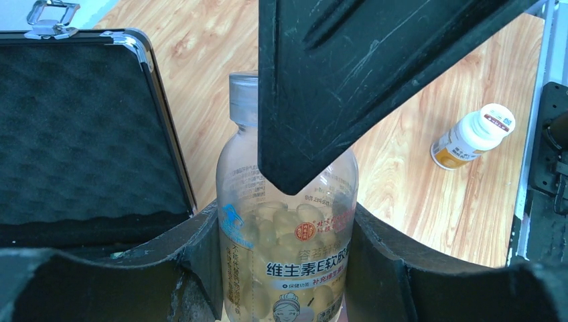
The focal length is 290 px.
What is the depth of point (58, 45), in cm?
20.0
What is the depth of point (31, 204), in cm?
30.2
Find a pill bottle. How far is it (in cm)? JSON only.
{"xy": [478, 133], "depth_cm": 33.5}
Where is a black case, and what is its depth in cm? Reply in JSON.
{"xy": [97, 191], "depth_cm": 30.1}
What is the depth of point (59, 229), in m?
0.316
